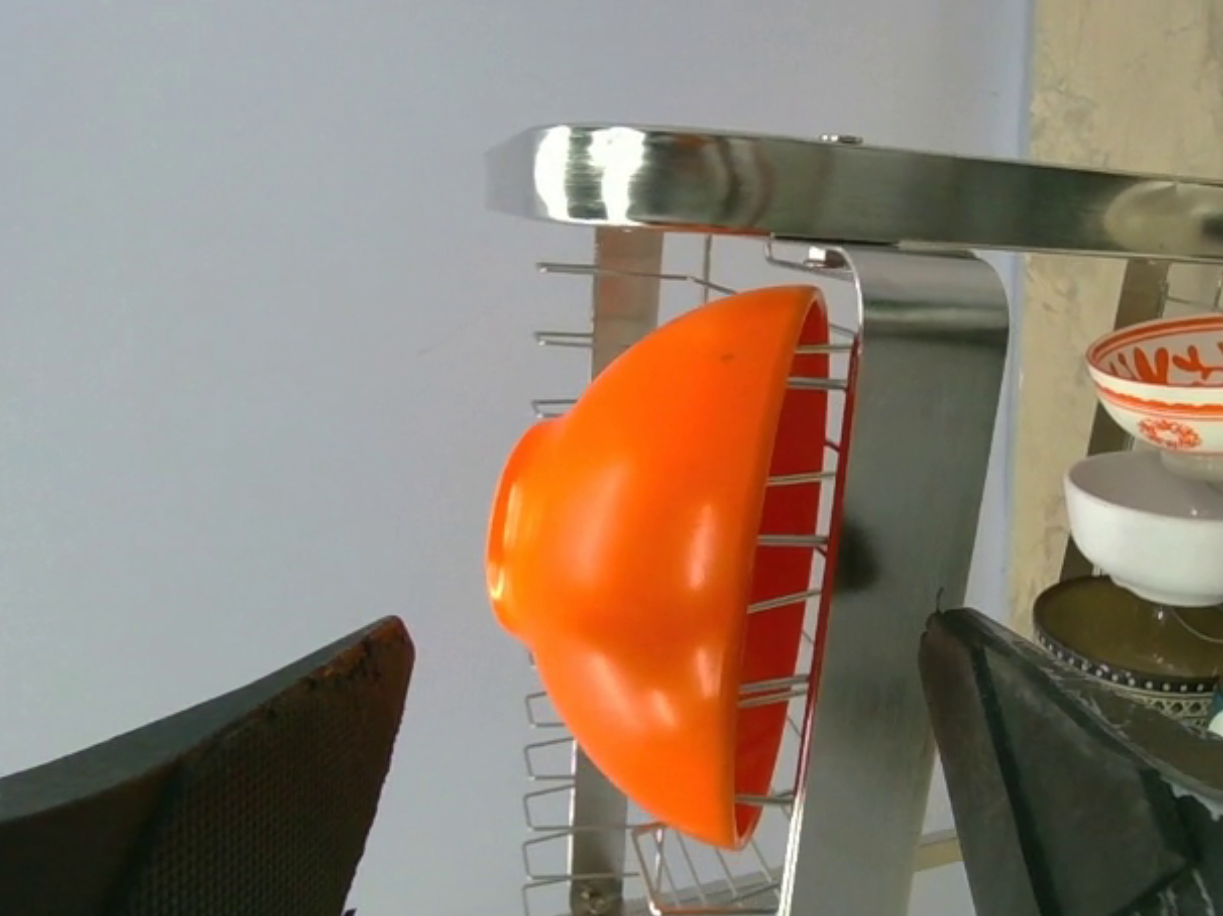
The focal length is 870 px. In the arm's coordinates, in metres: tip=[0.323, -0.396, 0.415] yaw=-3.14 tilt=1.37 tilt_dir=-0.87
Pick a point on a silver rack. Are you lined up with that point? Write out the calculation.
Silver rack: pixel (882, 210)
Where the gripper would land, going straight down: (682, 629)
Gap right in the picture ~ -0.020 m (measured in the arm's xy plane; from this camera angle, the point appears right of the landing spot)
Gap up in the picture ~ 0.084 m
Picture right, in the arm's axes = (cos(yaw), sin(yaw)) = (cos(-3.14), sin(-3.14)) = (-1.000, -0.002)
Picture up, in the arm's axes = (-sin(yaw), cos(yaw)) = (0.002, -1.000)
Move = gap right * picture right + gap up * picture up = -0.020 * (-1.000, -0.002) + 0.084 * (0.002, -1.000) = (0.020, -0.084) m
Goal = tip + move = (0.323, -0.396) + (0.020, -0.084) = (0.343, -0.480) m
Length of the move = sqrt(0.020**2 + (-0.084)**2) = 0.086 m
Lined up (within 0.02 m)? 0.086 >= 0.02, so no
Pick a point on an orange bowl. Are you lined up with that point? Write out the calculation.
Orange bowl: pixel (634, 565)
Where the gripper would land, going straight down: (682, 629)
Gap right in the picture ~ -0.001 m
Gap up in the picture ~ 0.011 m
Picture right, in the arm's axes = (cos(yaw), sin(yaw)) = (cos(-3.14), sin(-3.14)) = (-1.000, -0.002)
Picture up, in the arm's axes = (-sin(yaw), cos(yaw)) = (0.002, -1.000)
Move = gap right * picture right + gap up * picture up = -0.001 * (-1.000, -0.002) + 0.011 * (0.002, -1.000) = (0.001, -0.011) m
Goal = tip + move = (0.323, -0.396) + (0.001, -0.011) = (0.324, -0.407) m
Length of the move = sqrt(0.001**2 + (-0.011)**2) = 0.011 m
Lined up (within 0.02 m)? 0.011 < 0.02, so yes
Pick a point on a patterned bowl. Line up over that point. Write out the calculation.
Patterned bowl: pixel (1215, 408)
Where the gripper would land, going straight down: (682, 629)
Gap right in the picture ~ -0.138 m (measured in the arm's xy plane; from this camera angle, the point appears right of the landing spot)
Gap up in the picture ~ 0.062 m
Picture right, in the arm's axes = (cos(yaw), sin(yaw)) = (cos(-3.14), sin(-3.14)) = (-1.000, -0.002)
Picture up, in the arm's axes = (-sin(yaw), cos(yaw)) = (0.002, -1.000)
Move = gap right * picture right + gap up * picture up = -0.138 * (-1.000, -0.002) + 0.062 * (0.002, -1.000) = (0.138, -0.062) m
Goal = tip + move = (0.323, -0.396) + (0.138, -0.062) = (0.461, -0.458) m
Length of the move = sqrt(0.138**2 + (-0.062)**2) = 0.151 m
Lined up before moving (within 0.02 m)? 0.151 >= 0.02, so no
